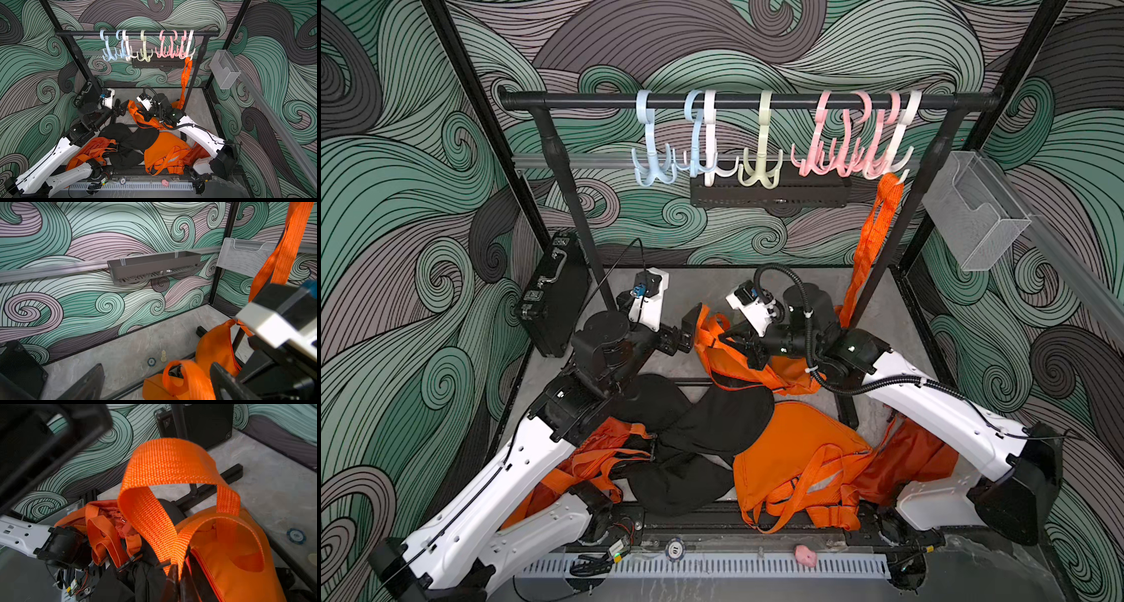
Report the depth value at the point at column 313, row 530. About 31.1 centimetres.
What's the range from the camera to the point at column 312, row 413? About 34.8 centimetres.
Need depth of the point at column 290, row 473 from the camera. About 40.9 centimetres.
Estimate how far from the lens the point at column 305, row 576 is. About 26.9 centimetres.
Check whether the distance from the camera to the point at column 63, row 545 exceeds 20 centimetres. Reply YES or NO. YES.
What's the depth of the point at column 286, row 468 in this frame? About 42.0 centimetres.
